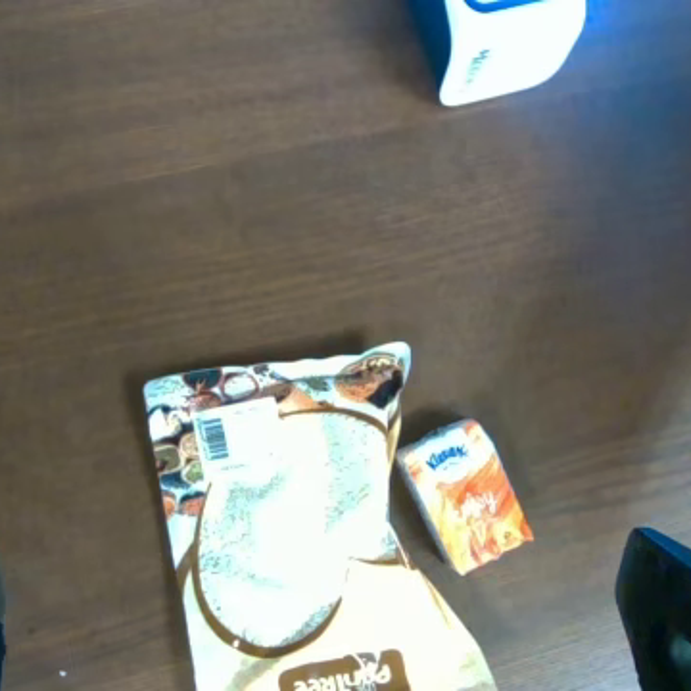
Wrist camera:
The planar move that aligns the end effector with the snack bag near x=315, y=613 is 0.0 inches right and 8.2 inches down.
Measured from the fingertips, the barcode label near x=238, y=428 is 10.5 inches away.
In this image, the orange-and-white packet sits on the gripper's right.
To be level with the snack bag near x=315, y=613, the gripper must still advance 6.7 inches.
Counting only the direction the gripper points, the orange-and-white packet is ahead of the jaw tips by 8.5 inches.
